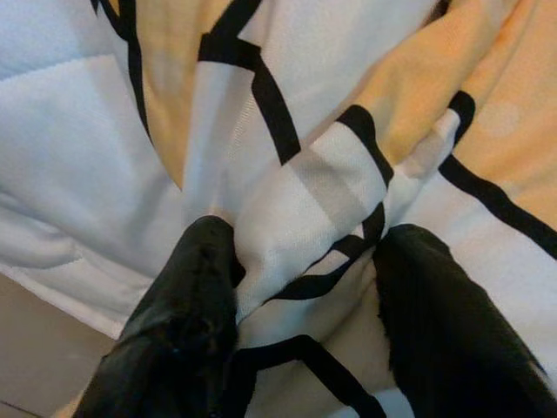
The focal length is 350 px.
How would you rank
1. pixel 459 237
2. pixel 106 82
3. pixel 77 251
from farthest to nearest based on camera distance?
pixel 77 251 > pixel 106 82 > pixel 459 237

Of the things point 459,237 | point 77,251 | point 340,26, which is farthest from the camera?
point 77,251

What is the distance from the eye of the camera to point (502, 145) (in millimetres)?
94

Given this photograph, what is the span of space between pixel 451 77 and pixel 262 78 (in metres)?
0.041

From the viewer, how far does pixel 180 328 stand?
0.059m

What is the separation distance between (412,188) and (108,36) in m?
0.099

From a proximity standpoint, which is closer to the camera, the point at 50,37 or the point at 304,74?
the point at 304,74

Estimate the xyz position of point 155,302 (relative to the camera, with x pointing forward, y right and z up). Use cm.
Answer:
(6.3, -2.2, -1.7)

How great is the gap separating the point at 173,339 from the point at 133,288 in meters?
0.127

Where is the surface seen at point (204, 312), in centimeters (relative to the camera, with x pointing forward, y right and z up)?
(6.1, -1.2, -1.8)

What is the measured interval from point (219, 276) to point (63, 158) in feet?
0.297

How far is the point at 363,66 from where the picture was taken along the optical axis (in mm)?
78

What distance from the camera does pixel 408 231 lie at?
0.090 metres

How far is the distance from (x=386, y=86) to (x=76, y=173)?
0.359ft

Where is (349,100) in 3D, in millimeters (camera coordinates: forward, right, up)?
(79, 16, 24)

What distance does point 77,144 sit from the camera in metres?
0.123

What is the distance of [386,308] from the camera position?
3.48 inches

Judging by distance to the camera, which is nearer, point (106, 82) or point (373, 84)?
point (373, 84)

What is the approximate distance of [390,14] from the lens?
3.01 inches

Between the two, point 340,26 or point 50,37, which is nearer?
point 340,26

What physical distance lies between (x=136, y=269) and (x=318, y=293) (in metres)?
0.105

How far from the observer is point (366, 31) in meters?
0.076

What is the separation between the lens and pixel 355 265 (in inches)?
3.35
